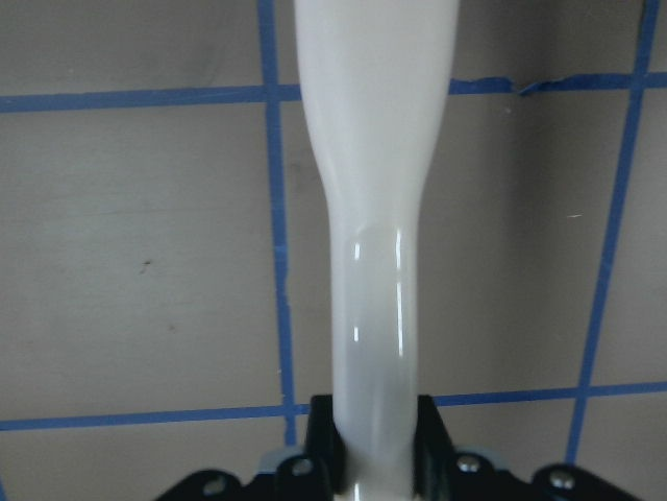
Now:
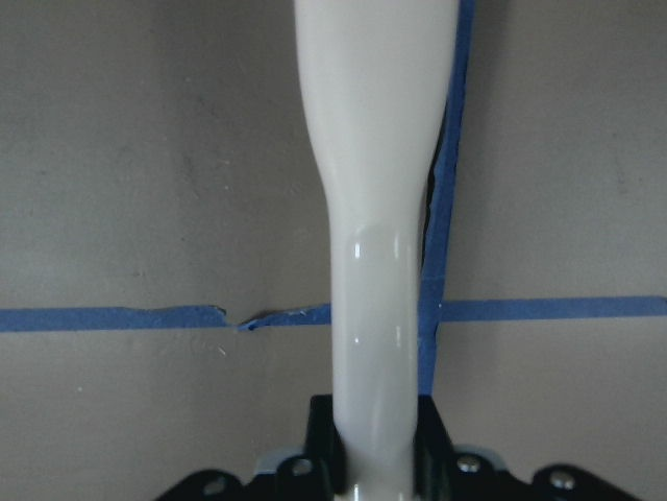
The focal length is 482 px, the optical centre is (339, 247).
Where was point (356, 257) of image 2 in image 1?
moved
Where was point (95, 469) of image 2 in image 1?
hidden
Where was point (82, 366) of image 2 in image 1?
hidden
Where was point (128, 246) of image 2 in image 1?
[461, 36]
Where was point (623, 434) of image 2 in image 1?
out of view
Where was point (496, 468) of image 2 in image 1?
on the gripper
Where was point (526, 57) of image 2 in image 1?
out of view
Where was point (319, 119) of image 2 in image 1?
moved
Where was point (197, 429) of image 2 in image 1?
[481, 173]
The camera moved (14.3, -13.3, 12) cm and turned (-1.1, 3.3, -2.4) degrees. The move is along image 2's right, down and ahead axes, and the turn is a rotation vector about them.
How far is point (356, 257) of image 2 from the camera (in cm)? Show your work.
In image 1: it moved, so can't triangulate
Depth ≈ 12.4 cm
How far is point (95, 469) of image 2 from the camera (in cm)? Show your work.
In image 1: hidden, so can't triangulate
Depth ≈ 21.5 cm
